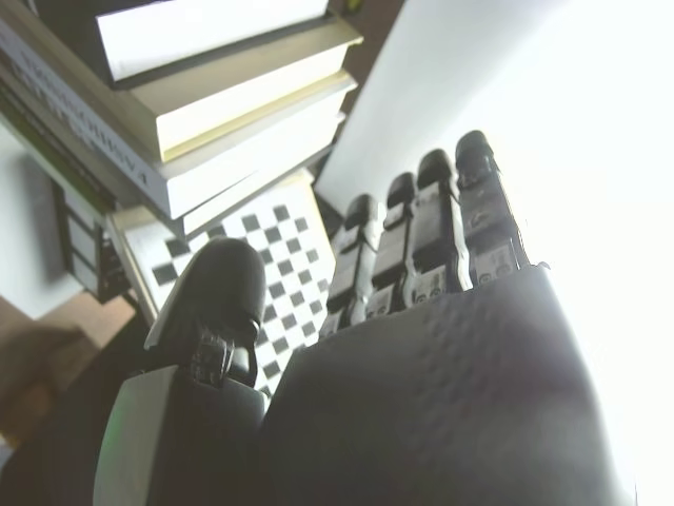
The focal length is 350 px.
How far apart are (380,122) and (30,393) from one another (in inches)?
83.45

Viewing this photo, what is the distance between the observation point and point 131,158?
181mm

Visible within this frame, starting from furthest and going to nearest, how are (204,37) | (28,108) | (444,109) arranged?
1. (444,109)
2. (28,108)
3. (204,37)

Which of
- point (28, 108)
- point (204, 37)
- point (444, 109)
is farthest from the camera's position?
point (444, 109)

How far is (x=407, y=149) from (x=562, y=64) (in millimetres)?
174

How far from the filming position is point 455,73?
34.1cm

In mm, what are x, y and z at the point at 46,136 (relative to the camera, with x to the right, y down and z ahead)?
(-230, -97, 248)

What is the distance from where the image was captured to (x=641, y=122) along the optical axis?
11.48 inches

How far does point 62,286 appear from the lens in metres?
0.56

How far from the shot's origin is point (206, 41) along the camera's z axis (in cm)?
17.1

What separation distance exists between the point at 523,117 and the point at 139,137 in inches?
12.79

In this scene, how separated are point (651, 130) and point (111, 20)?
38.1 centimetres

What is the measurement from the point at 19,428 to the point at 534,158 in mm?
2284

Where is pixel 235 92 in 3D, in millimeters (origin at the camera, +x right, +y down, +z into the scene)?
(-66, -93, 182)

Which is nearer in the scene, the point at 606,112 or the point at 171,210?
the point at 171,210

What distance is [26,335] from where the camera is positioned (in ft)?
4.88

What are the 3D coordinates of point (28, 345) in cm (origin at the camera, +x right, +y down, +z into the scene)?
(-149.4, 34.5, 152.8)

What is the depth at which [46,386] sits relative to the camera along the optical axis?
1.60 meters

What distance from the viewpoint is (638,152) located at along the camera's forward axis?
30.6 cm

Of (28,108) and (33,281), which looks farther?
(33,281)

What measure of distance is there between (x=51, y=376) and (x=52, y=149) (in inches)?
76.24

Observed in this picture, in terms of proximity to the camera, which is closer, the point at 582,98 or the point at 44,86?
the point at 44,86

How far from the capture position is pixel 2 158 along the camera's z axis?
13.42 inches
